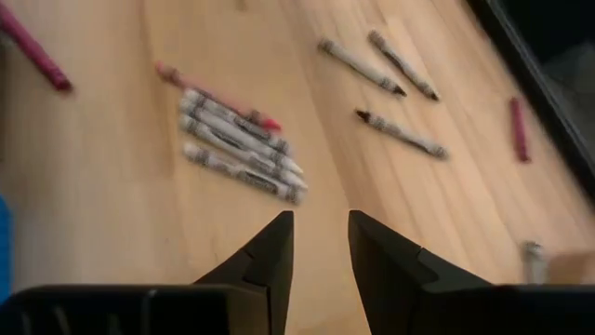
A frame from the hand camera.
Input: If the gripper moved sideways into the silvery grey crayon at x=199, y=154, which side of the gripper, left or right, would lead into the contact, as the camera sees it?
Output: Left
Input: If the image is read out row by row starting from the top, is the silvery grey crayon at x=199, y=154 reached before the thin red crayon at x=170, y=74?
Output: No
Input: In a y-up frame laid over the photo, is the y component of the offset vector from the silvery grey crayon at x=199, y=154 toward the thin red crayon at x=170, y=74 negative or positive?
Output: Positive
